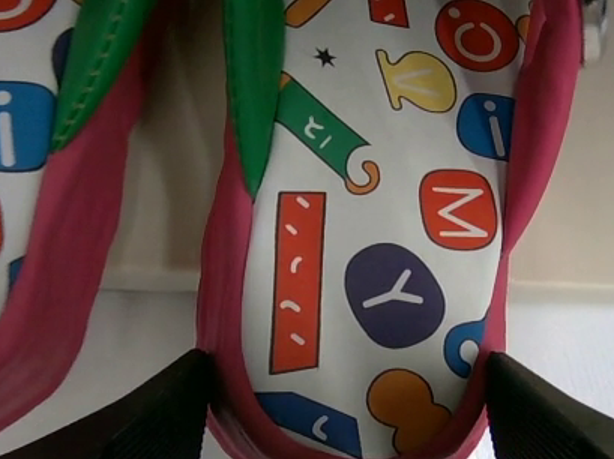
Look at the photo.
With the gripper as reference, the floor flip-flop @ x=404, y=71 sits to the right.
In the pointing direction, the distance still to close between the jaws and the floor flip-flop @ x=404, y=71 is 6.4 cm.
